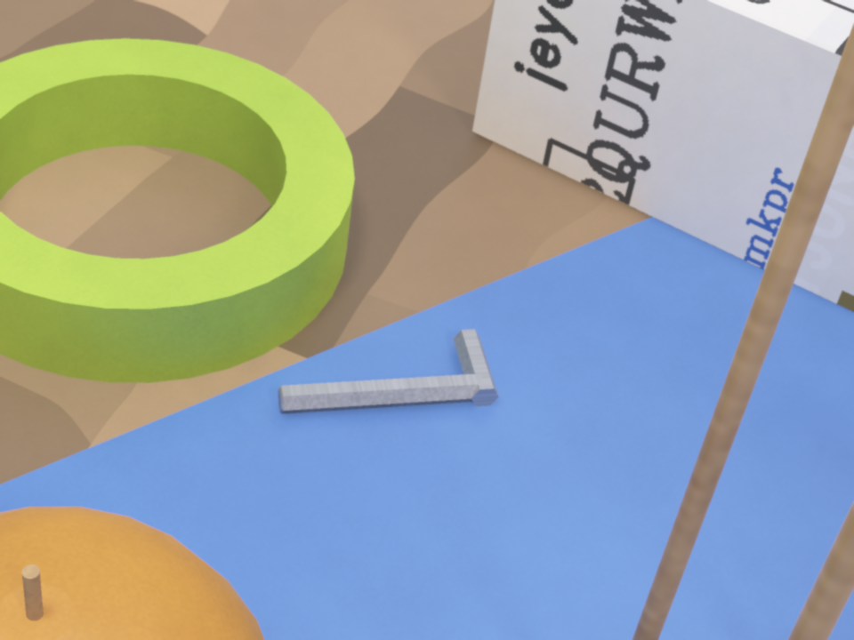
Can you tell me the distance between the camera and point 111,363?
35.7 centimetres

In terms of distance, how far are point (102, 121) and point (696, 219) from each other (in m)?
0.17

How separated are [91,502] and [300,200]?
0.09 m

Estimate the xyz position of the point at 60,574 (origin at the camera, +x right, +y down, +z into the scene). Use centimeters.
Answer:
(-5.6, 3.9, 23.2)

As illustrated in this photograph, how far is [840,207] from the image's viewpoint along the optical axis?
1.297 ft

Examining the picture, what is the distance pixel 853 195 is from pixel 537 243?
0.08 m

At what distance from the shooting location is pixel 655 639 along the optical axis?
272mm

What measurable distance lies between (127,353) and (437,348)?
0.08 metres

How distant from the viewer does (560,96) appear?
1.396 ft

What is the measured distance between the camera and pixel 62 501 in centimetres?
33.2

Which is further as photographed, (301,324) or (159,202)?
(159,202)

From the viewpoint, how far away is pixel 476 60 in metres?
0.48

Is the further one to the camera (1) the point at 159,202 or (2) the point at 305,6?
(2) the point at 305,6

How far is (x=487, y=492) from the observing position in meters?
0.35

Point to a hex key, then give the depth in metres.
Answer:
(401, 389), 0.361 metres

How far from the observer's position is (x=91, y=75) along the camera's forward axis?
409mm

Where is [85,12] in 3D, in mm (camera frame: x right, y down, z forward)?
(-106, -96, 474)

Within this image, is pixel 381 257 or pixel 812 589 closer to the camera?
pixel 812 589
